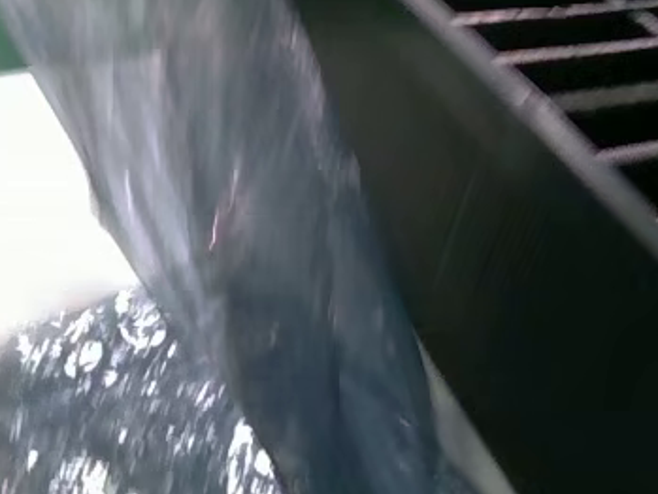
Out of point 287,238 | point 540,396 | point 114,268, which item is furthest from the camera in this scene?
point 114,268

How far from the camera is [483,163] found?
0.967 ft

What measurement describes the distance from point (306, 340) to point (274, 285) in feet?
0.047

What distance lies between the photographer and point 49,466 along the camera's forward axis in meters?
0.280

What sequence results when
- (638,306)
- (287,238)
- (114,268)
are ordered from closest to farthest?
(287,238) < (638,306) < (114,268)

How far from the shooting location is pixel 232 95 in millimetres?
176

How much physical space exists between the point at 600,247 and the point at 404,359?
102 mm

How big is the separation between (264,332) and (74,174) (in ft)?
1.046

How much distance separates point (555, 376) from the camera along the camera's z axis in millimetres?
280

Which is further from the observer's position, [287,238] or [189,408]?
[189,408]

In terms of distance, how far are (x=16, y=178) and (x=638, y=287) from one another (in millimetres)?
353

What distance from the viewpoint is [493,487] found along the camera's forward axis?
327mm

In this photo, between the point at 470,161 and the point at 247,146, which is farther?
the point at 470,161

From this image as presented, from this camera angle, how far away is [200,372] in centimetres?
31.7

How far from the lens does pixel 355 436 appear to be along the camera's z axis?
16.4 centimetres

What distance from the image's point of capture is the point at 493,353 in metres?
0.316

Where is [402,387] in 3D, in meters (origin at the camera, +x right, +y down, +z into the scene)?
(0.017, 0.033, 0.173)

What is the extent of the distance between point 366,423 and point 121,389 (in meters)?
0.170

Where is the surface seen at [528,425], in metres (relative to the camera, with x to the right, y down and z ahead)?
(0.081, 0.072, 0.302)

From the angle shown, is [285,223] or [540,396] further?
[540,396]

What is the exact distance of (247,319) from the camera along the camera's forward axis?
16.9cm

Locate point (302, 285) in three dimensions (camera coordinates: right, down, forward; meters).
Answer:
(-0.006, 0.009, 0.169)

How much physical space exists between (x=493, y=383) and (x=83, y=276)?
21.6 cm
